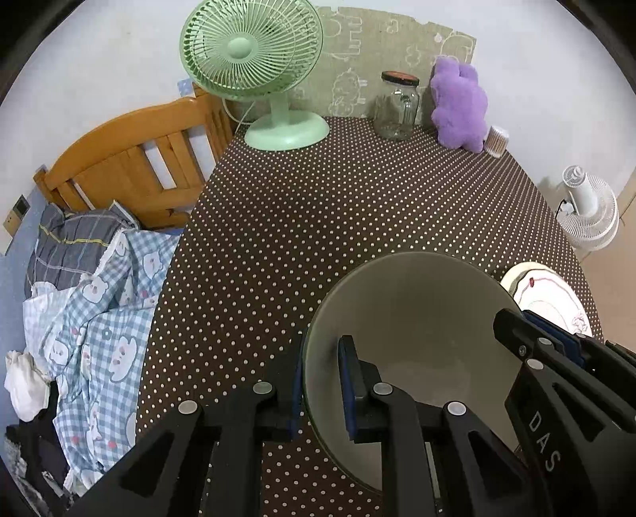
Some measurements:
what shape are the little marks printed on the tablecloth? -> small round dots
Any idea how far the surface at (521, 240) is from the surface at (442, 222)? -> 155 millimeters.
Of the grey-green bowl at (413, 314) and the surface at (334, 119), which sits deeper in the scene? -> The surface at (334, 119).
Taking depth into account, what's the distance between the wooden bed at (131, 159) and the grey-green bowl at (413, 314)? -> 790 millimeters.
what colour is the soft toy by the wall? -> purple
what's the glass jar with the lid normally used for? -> it's used for storing things like food or drinks.
